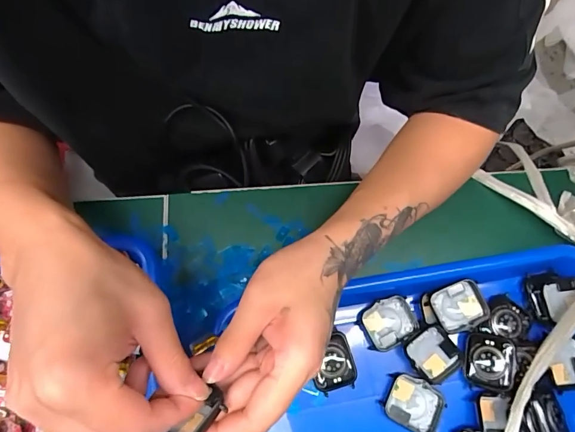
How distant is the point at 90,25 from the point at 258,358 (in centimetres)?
25.1

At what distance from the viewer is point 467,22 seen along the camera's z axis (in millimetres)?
295

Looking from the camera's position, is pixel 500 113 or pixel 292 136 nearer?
pixel 500 113

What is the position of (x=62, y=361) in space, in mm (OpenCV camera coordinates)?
(-99, 64, 168)

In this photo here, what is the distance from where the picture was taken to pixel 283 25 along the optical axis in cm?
28.2

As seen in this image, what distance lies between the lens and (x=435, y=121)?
333 millimetres

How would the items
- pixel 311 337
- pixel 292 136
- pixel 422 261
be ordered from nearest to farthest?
pixel 311 337 → pixel 422 261 → pixel 292 136

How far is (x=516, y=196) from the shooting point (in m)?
0.362

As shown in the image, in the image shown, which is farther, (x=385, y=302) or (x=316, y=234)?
(x=385, y=302)

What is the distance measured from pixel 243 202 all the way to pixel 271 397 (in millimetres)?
203

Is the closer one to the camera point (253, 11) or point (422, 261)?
point (253, 11)

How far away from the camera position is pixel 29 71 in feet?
0.833

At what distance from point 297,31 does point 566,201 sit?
11.60 inches

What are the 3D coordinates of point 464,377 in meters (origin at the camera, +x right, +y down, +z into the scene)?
(0.148, 0.135, 0.319)

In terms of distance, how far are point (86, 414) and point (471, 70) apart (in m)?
0.339

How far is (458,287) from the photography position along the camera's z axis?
0.328 meters

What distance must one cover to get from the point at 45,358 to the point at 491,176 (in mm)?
383

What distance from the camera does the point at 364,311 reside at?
330 millimetres

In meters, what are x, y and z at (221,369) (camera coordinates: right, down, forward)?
(-0.039, 0.092, 0.229)

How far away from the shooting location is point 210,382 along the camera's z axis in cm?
22.6

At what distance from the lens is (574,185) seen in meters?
0.374

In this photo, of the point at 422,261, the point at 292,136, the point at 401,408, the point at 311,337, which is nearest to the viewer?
the point at 311,337

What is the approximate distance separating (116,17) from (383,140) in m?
0.719
